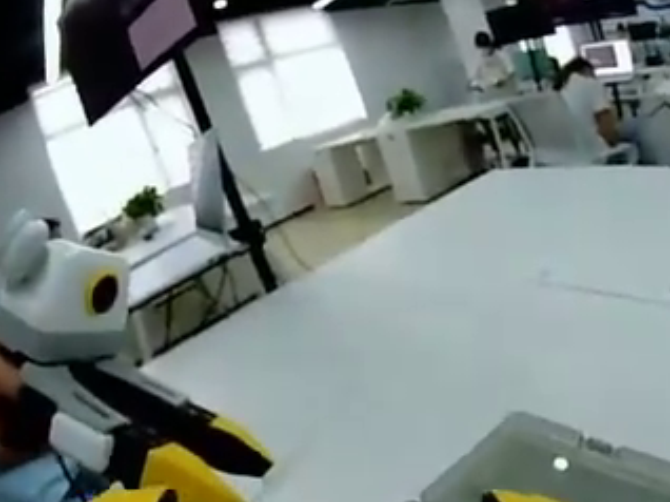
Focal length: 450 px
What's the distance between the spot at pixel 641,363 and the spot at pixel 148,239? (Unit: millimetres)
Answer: 2702 mm
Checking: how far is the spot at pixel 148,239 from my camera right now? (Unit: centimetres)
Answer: 261.4 cm
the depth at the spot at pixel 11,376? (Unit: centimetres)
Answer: 18.3 cm
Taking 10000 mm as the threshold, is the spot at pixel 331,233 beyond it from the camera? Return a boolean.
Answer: False
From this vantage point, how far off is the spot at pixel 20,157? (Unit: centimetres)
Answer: 394.6 cm
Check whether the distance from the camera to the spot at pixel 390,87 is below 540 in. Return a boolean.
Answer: True
